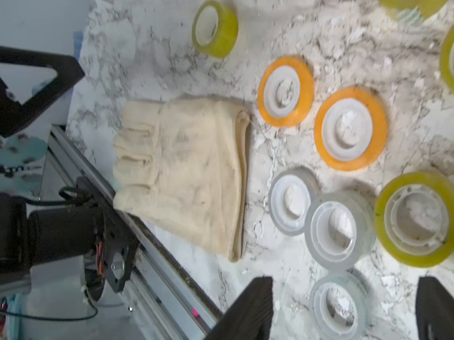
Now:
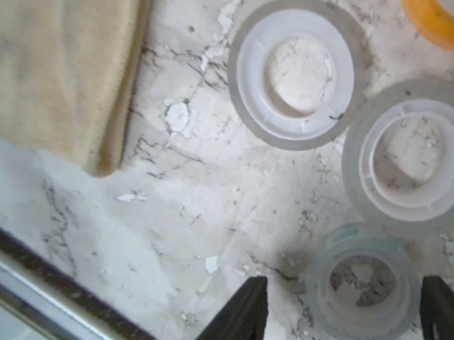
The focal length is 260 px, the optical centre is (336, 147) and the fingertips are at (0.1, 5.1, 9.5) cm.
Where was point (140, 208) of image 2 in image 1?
[248, 277]
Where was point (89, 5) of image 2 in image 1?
[227, 194]
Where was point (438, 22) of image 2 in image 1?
[336, 163]
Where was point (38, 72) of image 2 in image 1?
[215, 222]
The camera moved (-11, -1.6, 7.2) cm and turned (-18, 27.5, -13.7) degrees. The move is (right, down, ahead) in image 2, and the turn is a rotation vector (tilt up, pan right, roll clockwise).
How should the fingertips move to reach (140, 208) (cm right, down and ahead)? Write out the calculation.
Match in image 1: (248, 277)
Lens distortion: small
Corrected for the turn = (248, 277) rotated by (18, -27.5, 13.7) degrees = (57, 167)
Disparity in x = 57 − 140 = -83 px
Pixels from centre = 57 − 336 = -279 px
Depth = (focal length × move right − pixels from centre × move ahead) ÷ disparity = (260 × (-11) − (-279) × 7.2) ÷ (-83) = (-2860 − (-2008.8)) ÷ (-83) = -851.2 ÷ (-83) = 10.3 cm
Right of the camera = (x − centre x) × depth ÷ focal length = (140 − 336) × 10.3 ÷ 260 = -7.8 cm
Down from the camera = (y − centre y) × depth ÷ focal length = (208 − 147) × 10.3 ÷ 260 = 2.4 cm
From the fingertips = (right, down, depth) − fingertips = (-7.8, 2.4, 10.3) − (0.1, 5.1, 9.5) = (-7.9, -2.7, 0.8) cm
Would closing now pinch that exact spot? no
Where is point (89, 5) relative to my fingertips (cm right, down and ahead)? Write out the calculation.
Match in image 1: (227, 194)
Lens distortion: small
Corrected for the turn = (227, 194) rotated by (18, -27.5, 13.7) degrees = (20, 53)
Disparity in x = 20 − 89 = -69 px
Pixels from centre = 20 − 336 = -316 px
Depth = (focal length × move right − pixels from centre × move ahead) ÷ disparity = (260 × (-11) − (-316) × 7.2) ÷ (-69) = (-2860 − (-2275.2)) ÷ (-69) = -584.8 ÷ (-69) = 8.5 cm
Right of the camera ≈ -8.1 cm
Down from the camera ≈ -4.3 cm
From the fingertips = (right, down, depth) − fingertips = (-8.1, -4.3, 8.5) − (0.1, 5.1, 9.5) = (-8.2, -9.4, -1.0) cm
Would closing now pinch that exact spot? no
